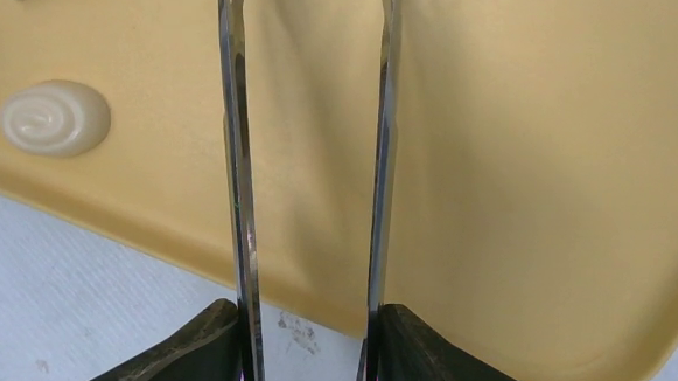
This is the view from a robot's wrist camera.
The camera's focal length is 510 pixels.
**If this photo were cut into a left photo and a right photo, which one, left or right, would the white swirl mostly fit into?**
left

**Does dragging the yellow tray at (601, 156) leftward take it away from the middle of the image?**
no

